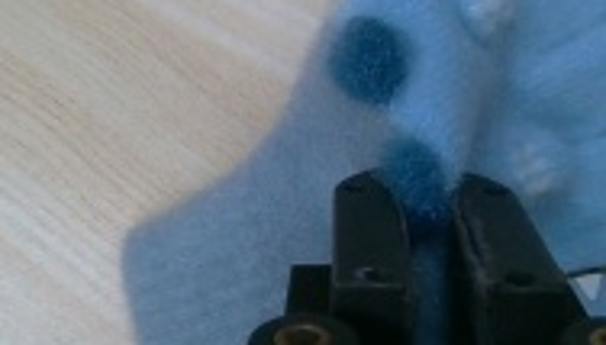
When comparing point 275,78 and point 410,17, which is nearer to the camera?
point 410,17

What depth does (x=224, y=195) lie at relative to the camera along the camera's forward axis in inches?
4.46

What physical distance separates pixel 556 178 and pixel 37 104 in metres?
0.102

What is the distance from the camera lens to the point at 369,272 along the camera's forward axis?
74 millimetres

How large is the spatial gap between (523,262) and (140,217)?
0.281ft

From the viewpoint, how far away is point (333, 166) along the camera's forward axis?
0.315 ft

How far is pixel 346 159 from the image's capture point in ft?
0.312

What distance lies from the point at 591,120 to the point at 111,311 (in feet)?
0.302

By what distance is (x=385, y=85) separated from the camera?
90mm

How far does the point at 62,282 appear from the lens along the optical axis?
5.40 inches

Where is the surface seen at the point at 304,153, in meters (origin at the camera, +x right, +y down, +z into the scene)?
(0.000, -0.003, 0.099)

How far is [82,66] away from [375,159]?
0.256ft

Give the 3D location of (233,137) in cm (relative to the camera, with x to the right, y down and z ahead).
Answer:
(-1.3, -0.7, 13.8)

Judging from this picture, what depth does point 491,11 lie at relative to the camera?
92 millimetres

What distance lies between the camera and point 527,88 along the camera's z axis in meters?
0.096

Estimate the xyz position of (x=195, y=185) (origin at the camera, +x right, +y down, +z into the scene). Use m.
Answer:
(-0.021, 0.002, 0.137)

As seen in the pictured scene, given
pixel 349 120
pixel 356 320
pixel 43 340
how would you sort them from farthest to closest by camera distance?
1. pixel 43 340
2. pixel 349 120
3. pixel 356 320

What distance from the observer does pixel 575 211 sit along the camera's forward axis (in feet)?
0.326

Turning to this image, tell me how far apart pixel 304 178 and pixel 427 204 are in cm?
1.8

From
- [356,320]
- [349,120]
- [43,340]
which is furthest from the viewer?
[43,340]

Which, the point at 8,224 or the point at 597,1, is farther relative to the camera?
the point at 8,224
